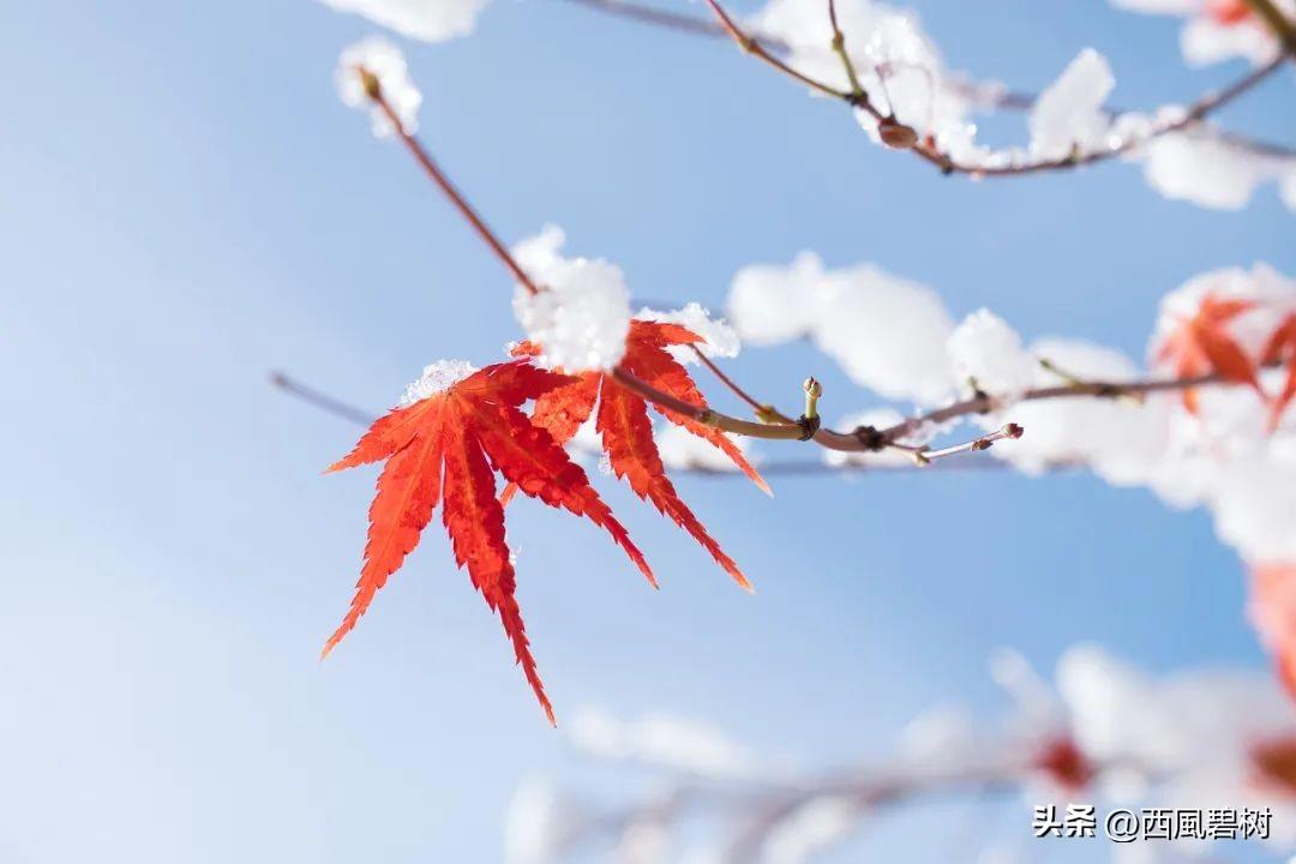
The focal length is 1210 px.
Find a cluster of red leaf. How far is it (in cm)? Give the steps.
Pixel: (527, 461)
Opposite edges: (371, 532), (701, 400)
Apparent span = √((701 − 371)² + (532 − 400)²) = 355 px
Actual span ≈ 4.9 cm
Depth = focal length × actual span / apparent span = 1210 × 4.9 / 355 = 16.7 cm
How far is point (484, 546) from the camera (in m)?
0.164
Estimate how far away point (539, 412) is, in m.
0.170
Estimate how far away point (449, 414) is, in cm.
17.3
